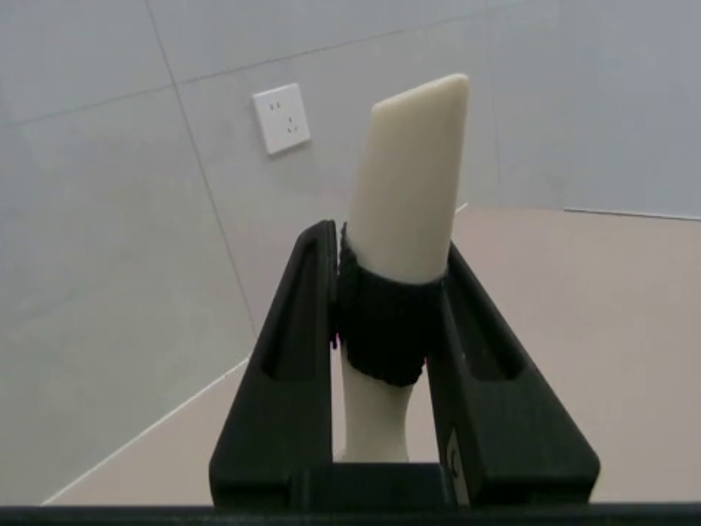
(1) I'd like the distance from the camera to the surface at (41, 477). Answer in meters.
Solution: Around 0.537 m.
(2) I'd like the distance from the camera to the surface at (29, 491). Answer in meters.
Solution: Around 0.530 m.
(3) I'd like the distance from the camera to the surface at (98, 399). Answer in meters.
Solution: Around 0.576 m.
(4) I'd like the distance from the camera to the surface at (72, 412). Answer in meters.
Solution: Around 0.555 m.
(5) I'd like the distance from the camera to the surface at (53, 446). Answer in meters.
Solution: Around 0.543 m.
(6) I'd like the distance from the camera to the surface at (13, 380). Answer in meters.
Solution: Around 0.504 m.
